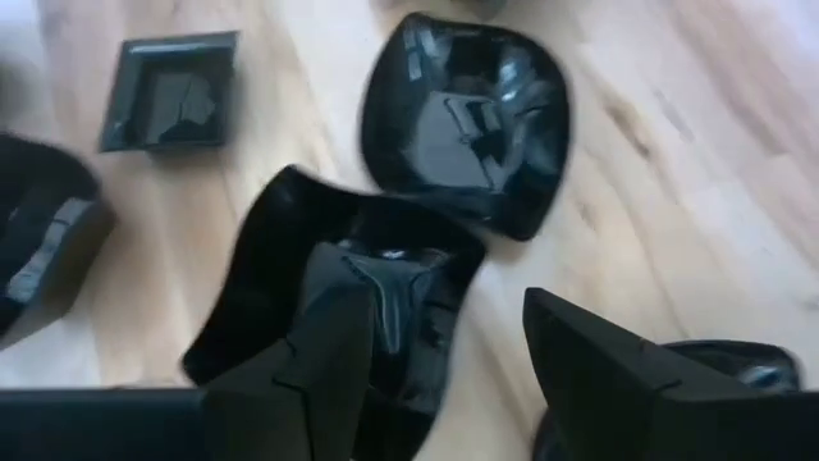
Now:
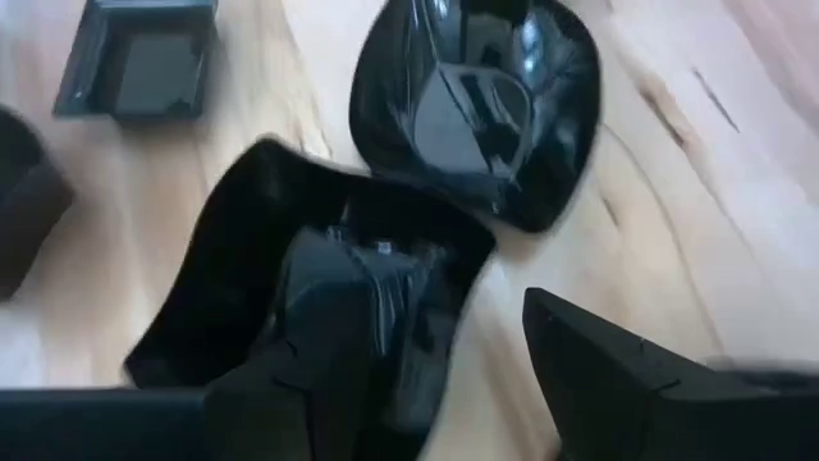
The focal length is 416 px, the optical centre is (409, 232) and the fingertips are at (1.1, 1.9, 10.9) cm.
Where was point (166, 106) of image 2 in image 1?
[195, 138]
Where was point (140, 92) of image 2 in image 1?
[169, 126]
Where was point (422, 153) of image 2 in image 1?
[423, 172]
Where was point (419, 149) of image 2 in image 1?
[420, 168]
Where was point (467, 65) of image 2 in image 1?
[457, 94]
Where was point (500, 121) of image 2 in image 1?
[490, 140]
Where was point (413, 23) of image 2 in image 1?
[409, 61]
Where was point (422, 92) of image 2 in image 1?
[419, 119]
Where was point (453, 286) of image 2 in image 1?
[453, 288]
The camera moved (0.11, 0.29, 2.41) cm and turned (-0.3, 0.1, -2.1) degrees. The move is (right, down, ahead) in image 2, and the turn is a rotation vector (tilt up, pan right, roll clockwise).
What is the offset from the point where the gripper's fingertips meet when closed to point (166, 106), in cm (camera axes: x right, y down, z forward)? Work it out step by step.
Match in image 1: (195, 138)
Lens distortion: small
Without the rotation = (195, 138) rotated by (0.3, -0.1, 2.1) degrees = (197, 128)
Parallax in x = 197 - 166 = 31 px
Pixels from centre = 197 - 409 = -212 px
Depth = (focal length × move right - pixels from centre × move ahead) / parallax = (416 × 0.11 - (-212) × 2.41) / 31 = (45.76 - (-510.92)) / 31 = 556.68 / 31 = 18.0 cm
Right of the camera = (x - centre x) × depth / focal length = (166 - 409) × 18.0 / 416 = -10.5 cm
Down from the camera = (y - centre y) × depth / focal length = (106 - 232) × 18.0 / 416 = -5.5 cm
From the fingertips = (right, down, depth) - fingertips = (-10.5, -5.5, 18.0) - (1.1, 1.9, 10.9) = (-11.6, -7.4, 7.1) cm
Between the fingers? no
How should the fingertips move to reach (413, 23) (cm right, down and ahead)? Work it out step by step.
Match in image 1: (409, 61)
Lens distortion: small
Without the rotation = (409, 61) rotated by (0.3, -0.1, 2.1) degrees = (415, 59)
Parallax in y = 59 - 23 = 36 px
Pixels from centre = 59 - 232 = -173 px
Depth = (focal length × move down - pixels from centre × move ahead) / parallax = (416 × 0.29 - (-173) × 2.41) / 36 = (120.64 - (-416.93)) / 36 = 537.57 / 36 = 14.9 cm
Right of the camera = (x - centre x) × depth / focal length = (413 - 409) × 14.9 / 416 = 0.1 cm
Down from the camera = (y - centre y) × depth / focal length = (23 - 232) × 14.9 / 416 = -7.5 cm
From the fingertips = (right, down, depth) - fingertips = (0.1, -7.5, 14.9) - (1.1, 1.9, 10.9) = (-1.0, -9.4, 4.0) cm
Between the fingers? no
